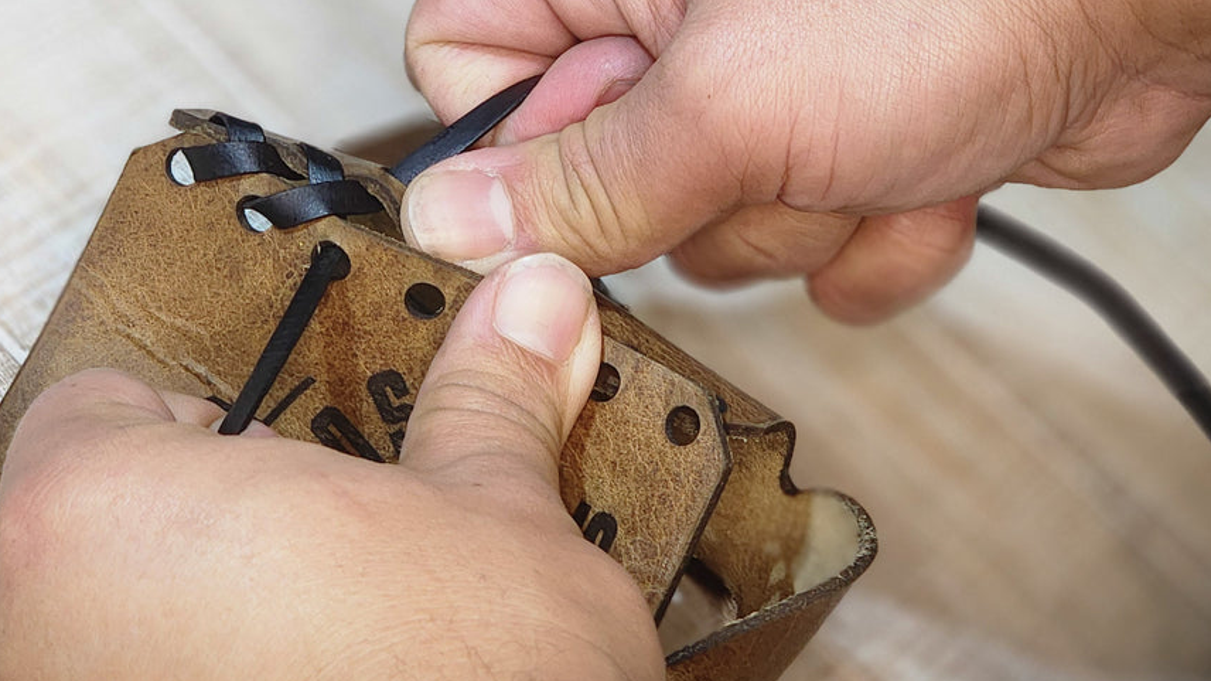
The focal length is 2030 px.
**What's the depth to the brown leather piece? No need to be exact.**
Depth: 11 inches.

